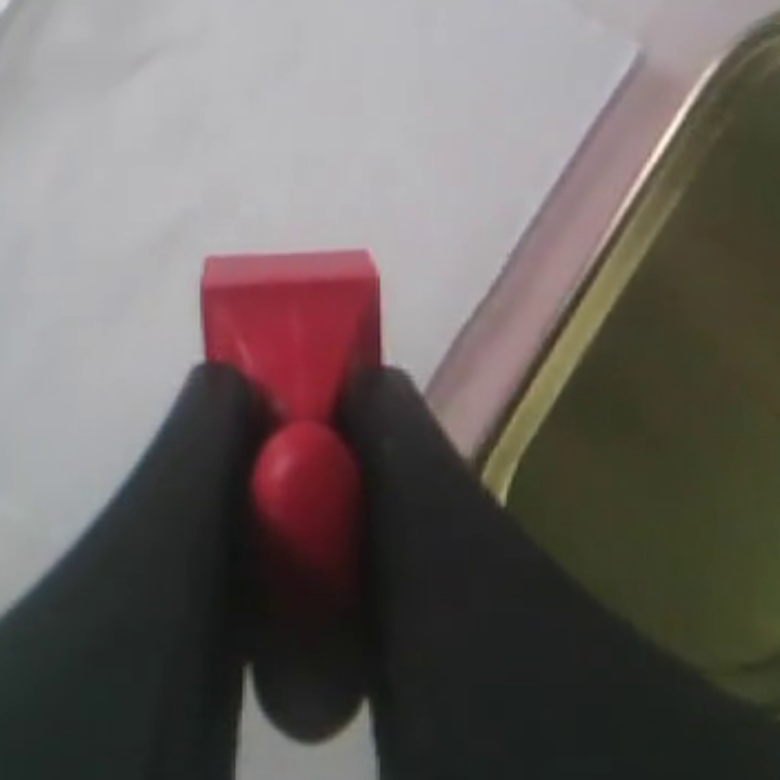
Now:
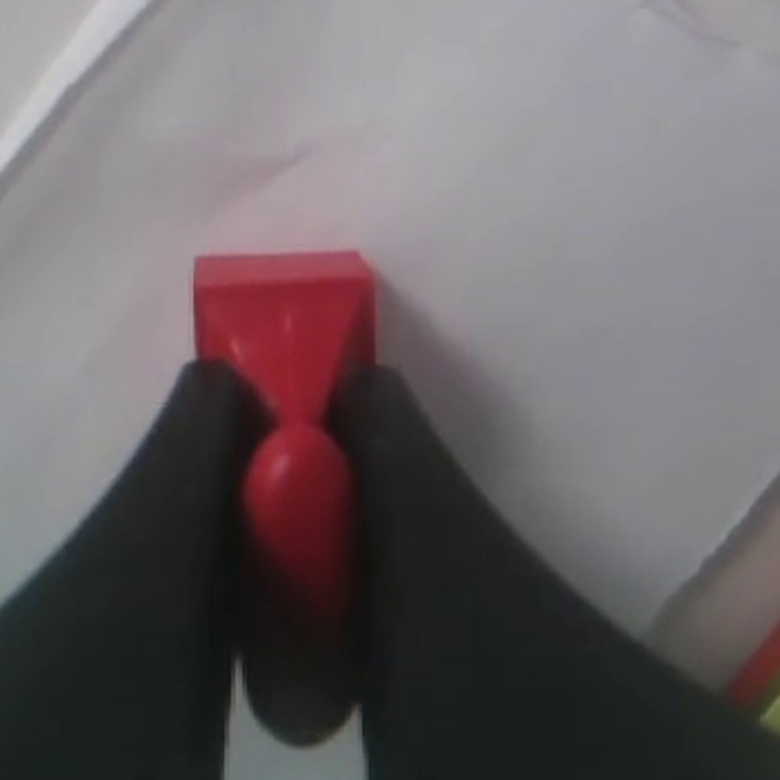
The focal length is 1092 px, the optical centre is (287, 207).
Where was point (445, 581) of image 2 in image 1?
on the gripper
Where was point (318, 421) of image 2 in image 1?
moved
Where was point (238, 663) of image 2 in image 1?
on the gripper
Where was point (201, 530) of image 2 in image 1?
on the gripper
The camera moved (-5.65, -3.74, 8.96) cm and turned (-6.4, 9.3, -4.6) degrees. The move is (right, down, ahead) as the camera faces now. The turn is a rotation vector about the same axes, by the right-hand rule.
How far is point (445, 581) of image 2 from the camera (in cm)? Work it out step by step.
Same point in image 1: it moves with the camera, so can't triangulate
Depth by eye ≈ 7.9 cm
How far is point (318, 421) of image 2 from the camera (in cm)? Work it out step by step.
Same point in image 1: it moved, so can't triangulate
Depth by eye ≈ 11.1 cm
